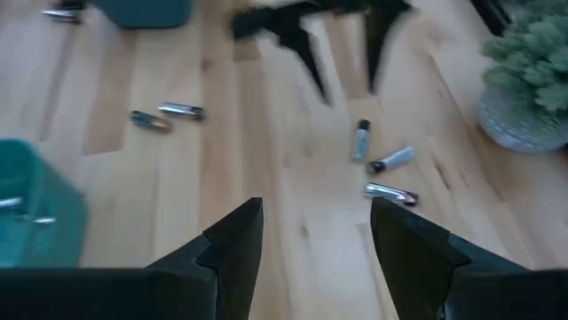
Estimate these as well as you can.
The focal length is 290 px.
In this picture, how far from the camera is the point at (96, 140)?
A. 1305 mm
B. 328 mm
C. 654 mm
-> B
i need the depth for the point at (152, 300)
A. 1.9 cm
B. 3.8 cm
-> B
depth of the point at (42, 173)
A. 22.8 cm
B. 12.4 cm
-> A
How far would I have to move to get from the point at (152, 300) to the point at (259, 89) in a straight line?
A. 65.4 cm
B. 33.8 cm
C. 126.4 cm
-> B
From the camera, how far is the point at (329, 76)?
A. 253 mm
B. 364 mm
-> B
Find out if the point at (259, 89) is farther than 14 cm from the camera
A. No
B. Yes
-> B
